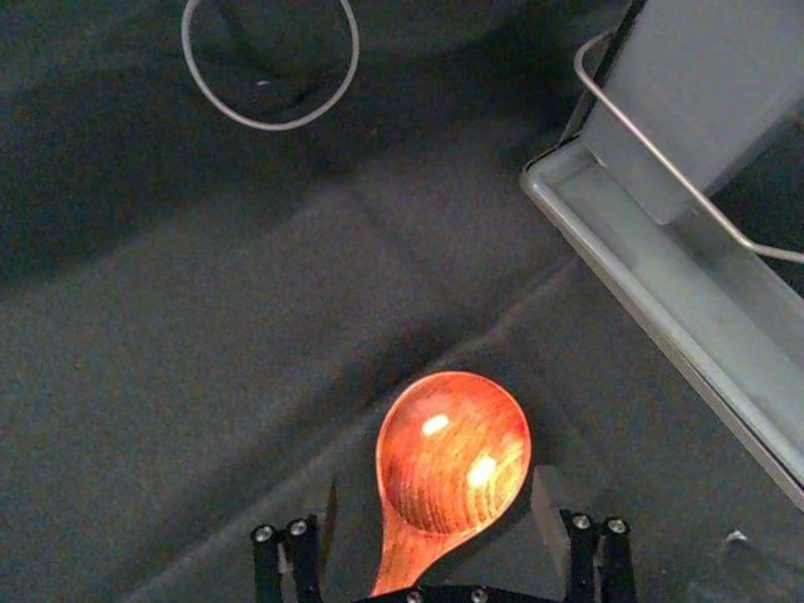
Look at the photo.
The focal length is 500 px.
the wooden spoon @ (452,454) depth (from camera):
210 millimeters.
